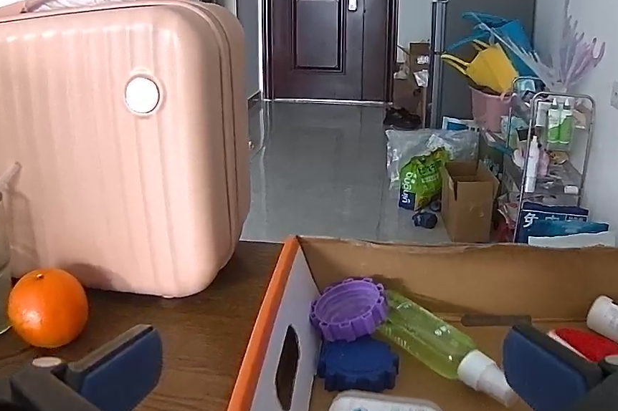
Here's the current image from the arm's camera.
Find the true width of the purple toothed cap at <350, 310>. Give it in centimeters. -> 5.2 cm
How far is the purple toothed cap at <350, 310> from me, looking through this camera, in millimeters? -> 359 mm
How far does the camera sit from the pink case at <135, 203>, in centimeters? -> 37.9 cm
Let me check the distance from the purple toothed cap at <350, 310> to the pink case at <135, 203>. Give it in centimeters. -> 17.5 cm
